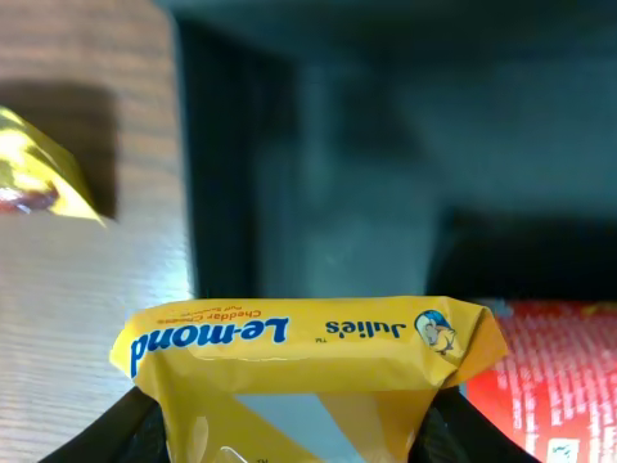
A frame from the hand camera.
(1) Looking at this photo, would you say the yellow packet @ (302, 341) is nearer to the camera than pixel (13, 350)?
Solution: yes
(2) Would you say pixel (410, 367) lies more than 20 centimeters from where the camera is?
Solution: no
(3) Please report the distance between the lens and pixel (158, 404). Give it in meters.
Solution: ~0.068 meters
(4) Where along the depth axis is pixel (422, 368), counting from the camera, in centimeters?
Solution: ~7.1 centimeters
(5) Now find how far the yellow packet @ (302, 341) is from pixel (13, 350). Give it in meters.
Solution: ~0.215 meters
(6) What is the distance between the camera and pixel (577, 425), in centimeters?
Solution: ~12.7 centimeters
